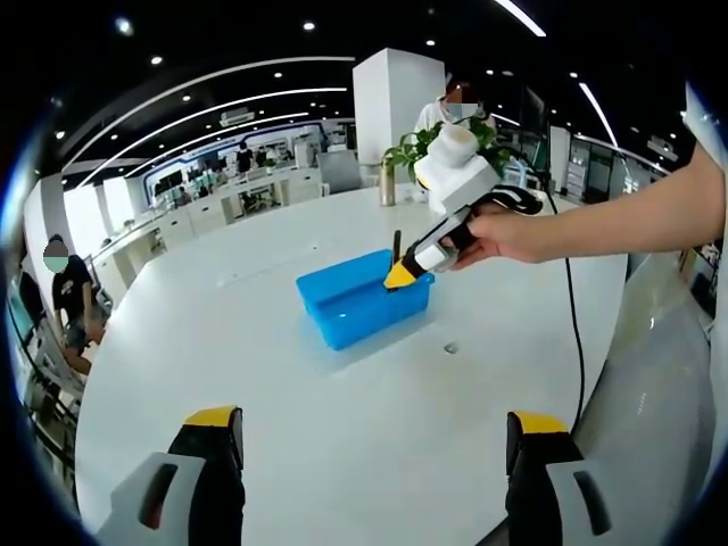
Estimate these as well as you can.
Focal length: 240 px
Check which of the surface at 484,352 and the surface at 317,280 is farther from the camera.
The surface at 317,280

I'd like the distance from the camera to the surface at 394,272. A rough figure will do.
287 mm

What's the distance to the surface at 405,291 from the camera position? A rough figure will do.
318 mm

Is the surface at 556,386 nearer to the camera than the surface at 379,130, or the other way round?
The surface at 556,386

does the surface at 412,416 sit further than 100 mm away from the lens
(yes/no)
Yes

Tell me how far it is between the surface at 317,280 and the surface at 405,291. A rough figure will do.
136 mm

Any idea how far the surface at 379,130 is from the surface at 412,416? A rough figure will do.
3196 mm

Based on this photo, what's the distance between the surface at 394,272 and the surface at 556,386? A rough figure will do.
252 mm

